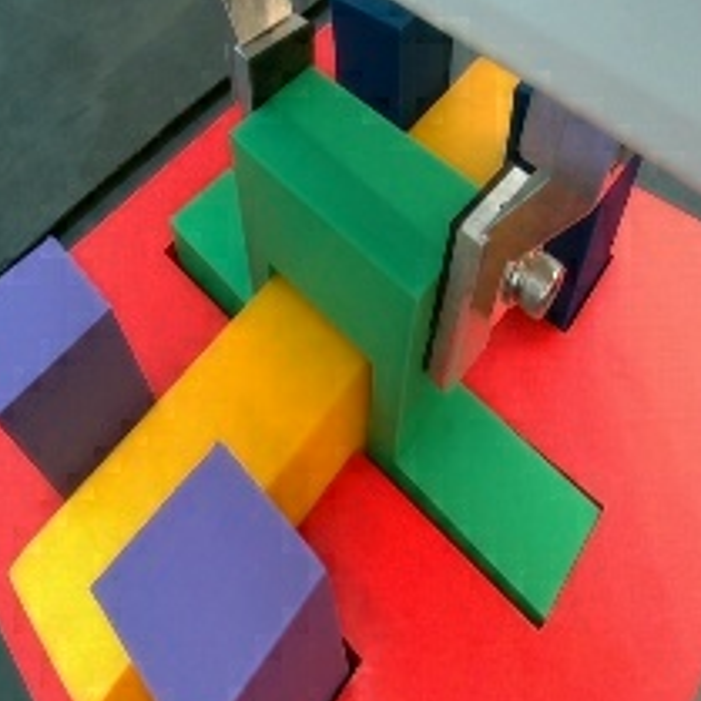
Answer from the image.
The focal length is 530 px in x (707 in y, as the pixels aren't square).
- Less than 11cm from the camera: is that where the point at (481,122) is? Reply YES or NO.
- NO
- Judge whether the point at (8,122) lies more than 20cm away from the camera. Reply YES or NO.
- YES
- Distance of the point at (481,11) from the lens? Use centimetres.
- Looks like 6.7cm.
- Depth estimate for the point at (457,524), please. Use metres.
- About 0.148m from the camera.
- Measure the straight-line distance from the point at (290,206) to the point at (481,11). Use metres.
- 0.070m or so.
